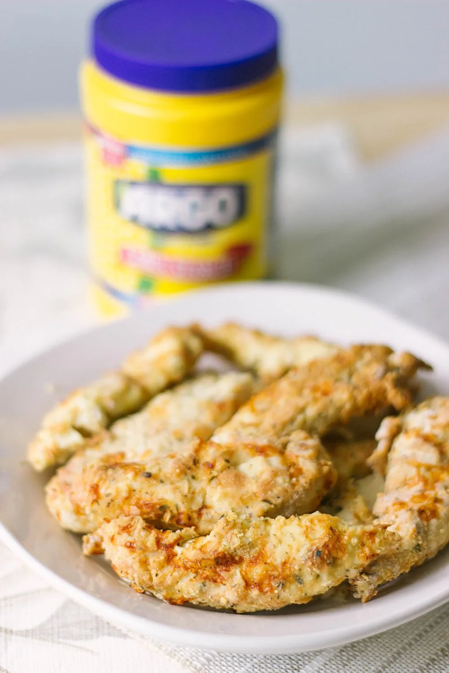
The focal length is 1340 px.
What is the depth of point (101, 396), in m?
0.524
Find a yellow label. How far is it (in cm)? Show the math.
Position in the image: (175, 218)
Opposite edges: (90, 239), (270, 194)
Size in pixels = √((270 − 90)² + (239 − 194)²) = 186 px
Physical size ≈ 8.6 cm
Distance from the camera = focal length × physical size / size in pixels = 1340 × 8.6 / 186 = 62.0 cm
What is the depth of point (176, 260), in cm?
62.5
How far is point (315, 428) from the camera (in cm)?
50.9
